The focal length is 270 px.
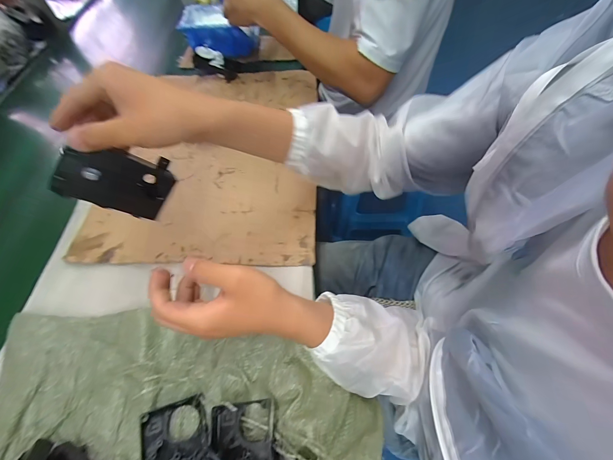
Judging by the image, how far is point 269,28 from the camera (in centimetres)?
52.4

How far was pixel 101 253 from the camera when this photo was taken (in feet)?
1.359

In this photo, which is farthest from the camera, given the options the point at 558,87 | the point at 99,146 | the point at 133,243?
the point at 133,243

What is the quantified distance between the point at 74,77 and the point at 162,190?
3.702 feet

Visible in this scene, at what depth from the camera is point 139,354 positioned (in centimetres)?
31.8

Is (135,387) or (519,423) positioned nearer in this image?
(519,423)

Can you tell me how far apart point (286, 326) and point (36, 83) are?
1.268 meters

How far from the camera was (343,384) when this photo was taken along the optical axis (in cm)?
30.7

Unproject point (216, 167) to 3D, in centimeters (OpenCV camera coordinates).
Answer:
(-16.8, -11.7, 49.9)

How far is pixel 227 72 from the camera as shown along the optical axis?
0.651 meters

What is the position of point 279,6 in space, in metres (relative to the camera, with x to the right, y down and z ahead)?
(-0.050, -0.413, 0.495)

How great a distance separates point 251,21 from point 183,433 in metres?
0.702

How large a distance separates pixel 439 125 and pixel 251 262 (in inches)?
11.73

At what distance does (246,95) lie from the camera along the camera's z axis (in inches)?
23.91

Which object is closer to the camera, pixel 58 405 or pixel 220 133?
pixel 220 133

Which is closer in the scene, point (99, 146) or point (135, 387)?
point (99, 146)

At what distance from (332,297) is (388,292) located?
0.185 m

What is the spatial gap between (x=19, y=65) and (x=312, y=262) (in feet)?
3.562

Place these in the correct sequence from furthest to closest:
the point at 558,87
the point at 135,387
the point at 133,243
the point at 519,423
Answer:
the point at 133,243, the point at 135,387, the point at 558,87, the point at 519,423

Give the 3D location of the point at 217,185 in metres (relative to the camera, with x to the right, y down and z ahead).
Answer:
(-0.159, -0.079, 0.479)

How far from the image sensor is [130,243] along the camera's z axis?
0.424 m

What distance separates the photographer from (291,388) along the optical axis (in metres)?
0.295

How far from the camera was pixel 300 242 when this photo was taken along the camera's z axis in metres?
0.409
